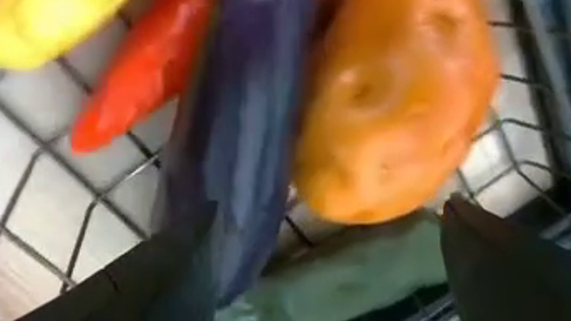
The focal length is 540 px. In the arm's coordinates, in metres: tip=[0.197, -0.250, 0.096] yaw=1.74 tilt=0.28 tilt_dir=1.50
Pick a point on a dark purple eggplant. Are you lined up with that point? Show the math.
Dark purple eggplant: pixel (228, 150)
Where the gripper would land: (282, 129)
Offset right in the image ≈ -0.016 m
Offset up in the image ≈ -0.004 m
Image right, in the arm's axes = (cos(yaw), sin(yaw)) = (cos(1.74), sin(1.74)) = (-0.168, 0.986)
Image up, in the arm's axes = (-sin(yaw), cos(yaw)) = (-0.986, -0.168)
Move = offset right · image right + offset up · image up = -0.016 · (-0.168, 0.986) + (-0.004) · (-0.986, -0.168) = (0.007, -0.015) m
Goal = tip + move = (0.197, -0.250) + (0.007, -0.015) = (0.204, -0.265) m
Distance to move = √(0.007² + (-0.015)²) = 0.017 m
Lined up (within 0.02 m)? 0.017 < 0.02, so yes
